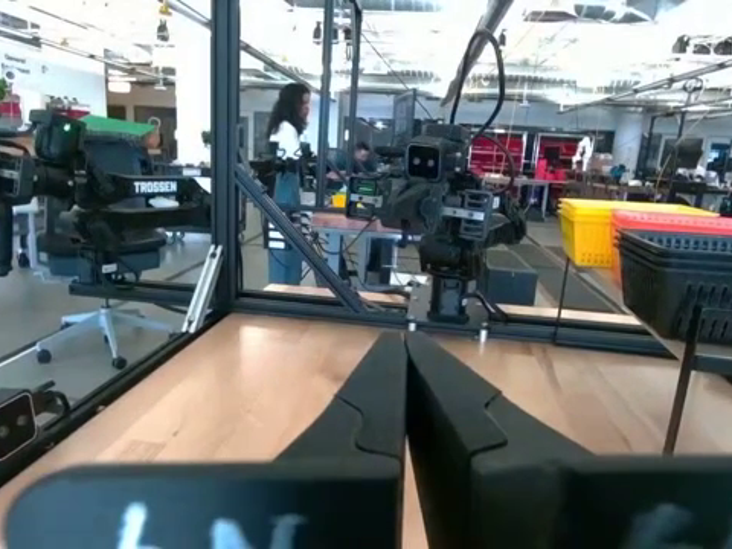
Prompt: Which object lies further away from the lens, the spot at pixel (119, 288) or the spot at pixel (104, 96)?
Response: the spot at pixel (104, 96)

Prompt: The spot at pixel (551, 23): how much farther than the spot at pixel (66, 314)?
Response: 1.72 meters

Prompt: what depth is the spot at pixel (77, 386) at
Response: 2.29 meters

